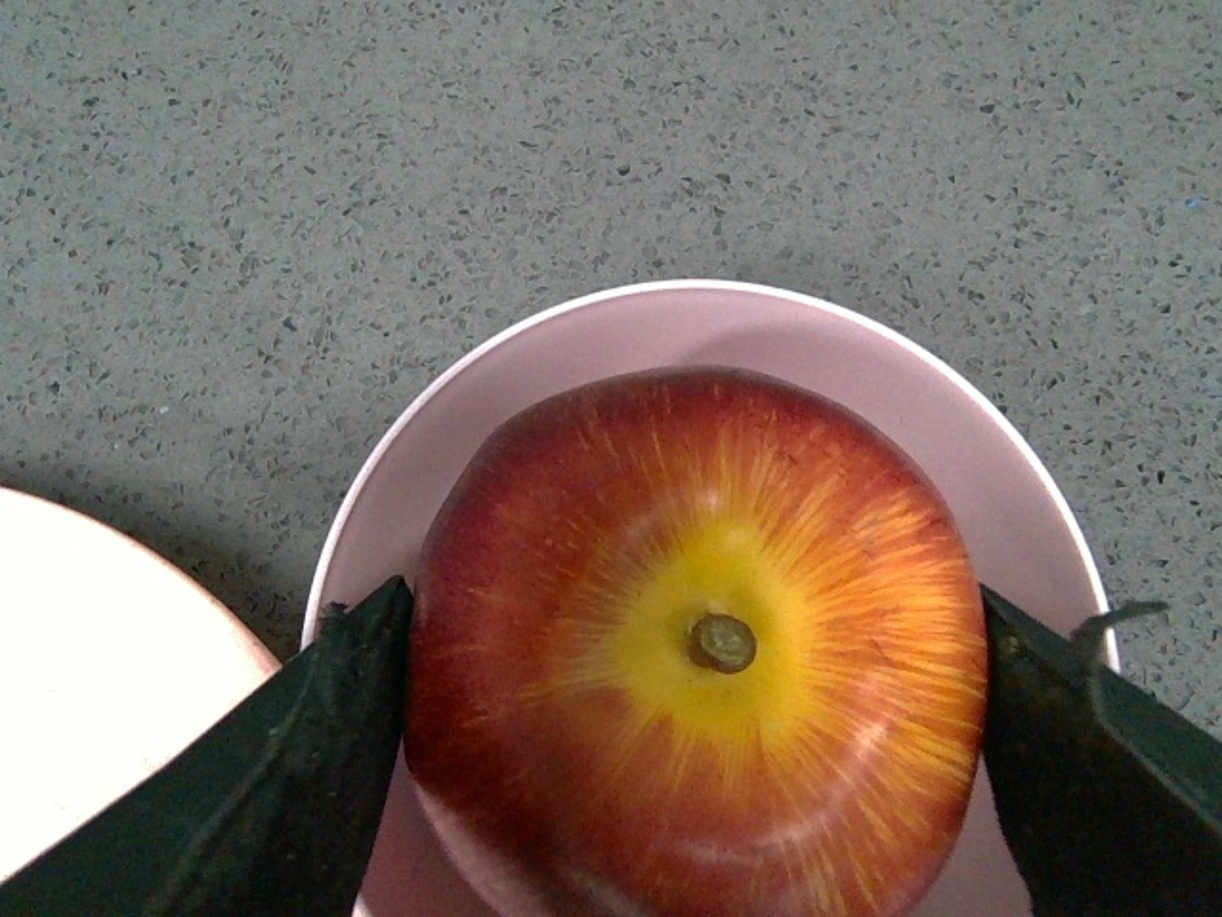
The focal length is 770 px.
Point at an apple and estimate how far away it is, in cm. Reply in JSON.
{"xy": [697, 686], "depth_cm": 7.9}
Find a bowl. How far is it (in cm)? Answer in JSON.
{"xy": [1024, 539], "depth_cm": 11.5}
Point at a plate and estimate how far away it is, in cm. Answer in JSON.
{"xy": [125, 660], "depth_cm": 13.6}
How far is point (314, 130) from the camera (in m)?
0.187
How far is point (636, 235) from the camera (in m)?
0.179
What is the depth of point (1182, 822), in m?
0.065
